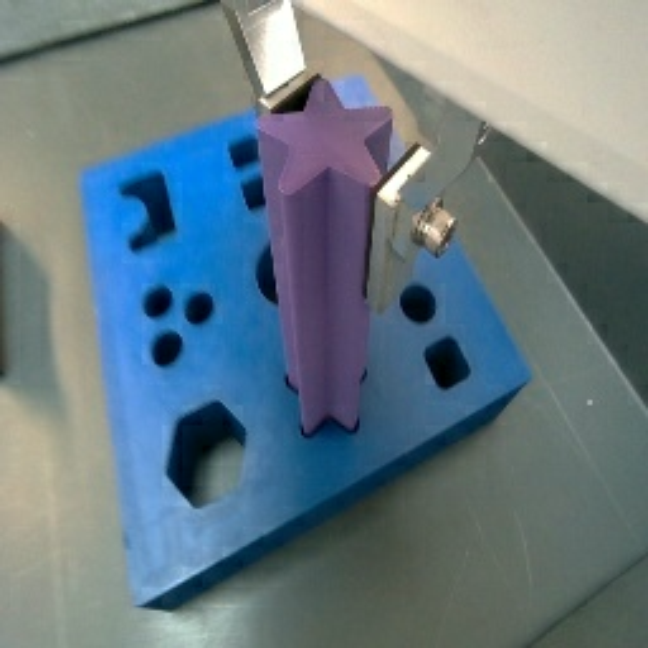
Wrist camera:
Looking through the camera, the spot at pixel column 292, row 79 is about 13.3 centimeters away.
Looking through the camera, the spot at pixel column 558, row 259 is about 31.0 centimeters away.
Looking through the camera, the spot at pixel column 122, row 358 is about 22.5 centimeters away.
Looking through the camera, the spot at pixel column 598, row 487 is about 24.9 centimeters away.
